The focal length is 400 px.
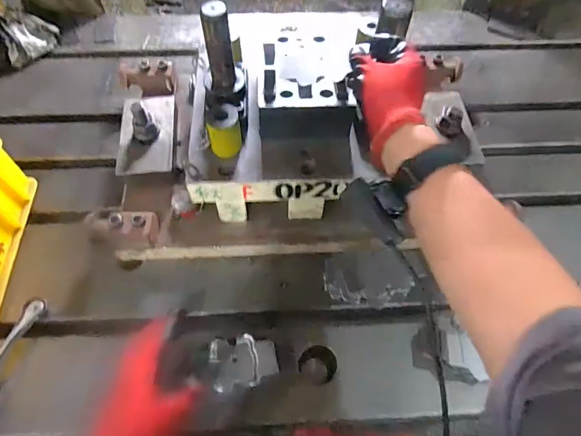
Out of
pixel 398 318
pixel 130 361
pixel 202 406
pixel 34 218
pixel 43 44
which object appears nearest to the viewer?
pixel 130 361

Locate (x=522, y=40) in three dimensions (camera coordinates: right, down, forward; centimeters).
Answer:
(52.8, -40.5, 90.3)

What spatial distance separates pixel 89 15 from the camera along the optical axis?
0.898 meters

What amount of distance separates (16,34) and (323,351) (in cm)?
85.1

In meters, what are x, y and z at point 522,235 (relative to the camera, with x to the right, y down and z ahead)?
(0.176, 0.014, 0.300)

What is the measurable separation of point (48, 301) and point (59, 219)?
138 millimetres

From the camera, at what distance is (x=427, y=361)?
0.517 m

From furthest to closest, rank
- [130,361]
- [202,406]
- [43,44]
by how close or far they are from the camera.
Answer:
[43,44]
[202,406]
[130,361]

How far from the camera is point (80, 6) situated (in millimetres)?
890

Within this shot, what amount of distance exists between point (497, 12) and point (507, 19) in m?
0.035

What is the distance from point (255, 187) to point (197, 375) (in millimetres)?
247

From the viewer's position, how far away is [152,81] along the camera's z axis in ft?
2.333

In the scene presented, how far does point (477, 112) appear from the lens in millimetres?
773

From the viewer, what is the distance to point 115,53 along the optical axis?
845 millimetres

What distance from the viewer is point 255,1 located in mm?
1406

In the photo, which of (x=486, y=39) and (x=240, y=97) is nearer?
(x=240, y=97)

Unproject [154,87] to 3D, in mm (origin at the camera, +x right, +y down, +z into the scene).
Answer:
(-246, -236, 716)

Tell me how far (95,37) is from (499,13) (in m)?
0.962

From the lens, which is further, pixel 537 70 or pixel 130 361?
pixel 537 70

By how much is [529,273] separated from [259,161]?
336 mm

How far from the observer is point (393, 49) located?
0.436 metres

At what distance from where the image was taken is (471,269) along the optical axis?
313 mm

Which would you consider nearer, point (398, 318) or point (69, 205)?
point (398, 318)
